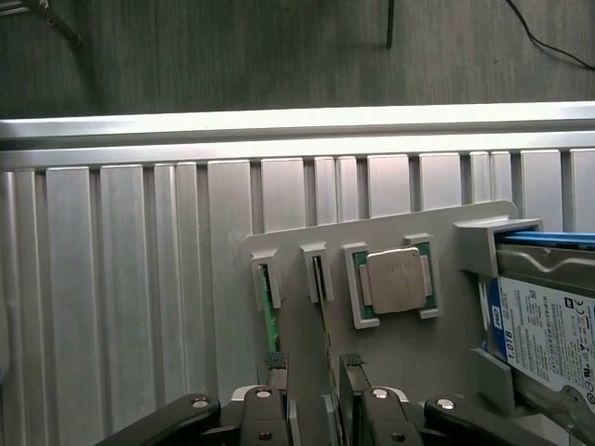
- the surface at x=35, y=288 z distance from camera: 26.9 cm.
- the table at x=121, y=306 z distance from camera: 27.0 cm.
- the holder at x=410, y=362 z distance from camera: 27.0 cm.
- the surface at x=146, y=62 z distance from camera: 109.8 cm.
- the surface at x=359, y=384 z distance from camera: 11.8 cm.
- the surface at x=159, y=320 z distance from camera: 27.2 cm.
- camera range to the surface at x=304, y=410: 26.6 cm.
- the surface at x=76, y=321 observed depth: 26.9 cm.
